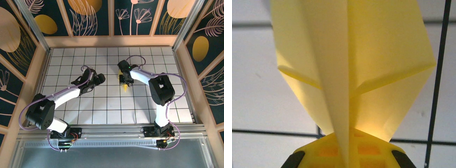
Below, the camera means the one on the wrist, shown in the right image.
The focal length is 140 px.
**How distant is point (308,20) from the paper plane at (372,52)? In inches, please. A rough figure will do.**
2in

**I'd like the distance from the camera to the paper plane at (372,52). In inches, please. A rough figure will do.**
4in

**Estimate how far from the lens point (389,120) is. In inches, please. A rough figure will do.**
5in

